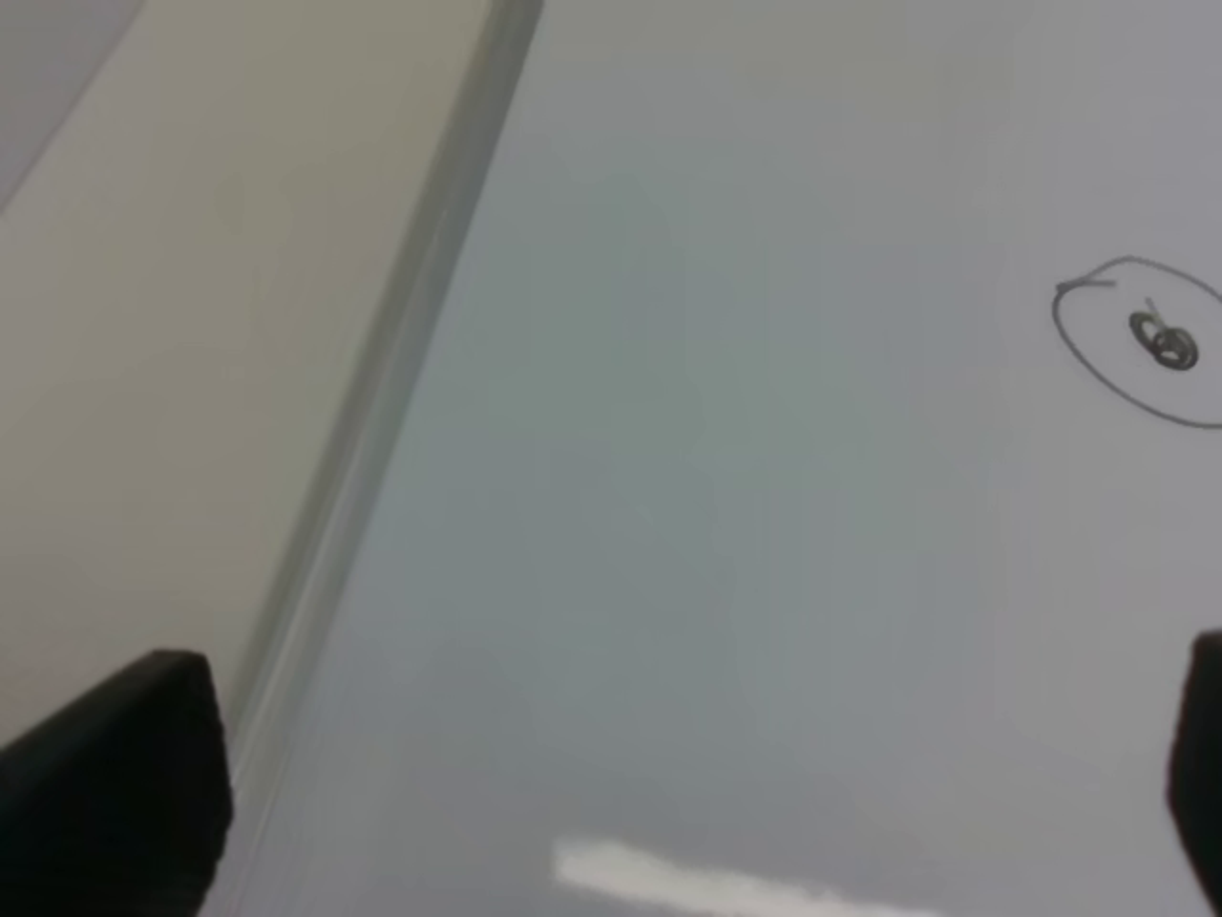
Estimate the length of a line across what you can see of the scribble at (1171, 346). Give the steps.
Physical size ≈ 2.9 cm
Endpoints: (1136, 311), (1193, 368)
Size in pixels = √((1193 − 1136)² + (368 − 311)²) = 81 px
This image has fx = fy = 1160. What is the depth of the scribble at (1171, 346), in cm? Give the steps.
Distance = focal length × physical size ÷ size in pixels = 1160 × 2.9 ÷ 81 = 41.5 cm
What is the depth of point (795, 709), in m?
0.354
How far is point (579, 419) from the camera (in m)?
0.402
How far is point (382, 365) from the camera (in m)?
0.407
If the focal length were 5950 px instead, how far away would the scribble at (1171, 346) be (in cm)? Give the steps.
Distance = focal length × physical size ÷ size in pixels = 5950 × 2.9 ÷ 81 = 213.0 cm
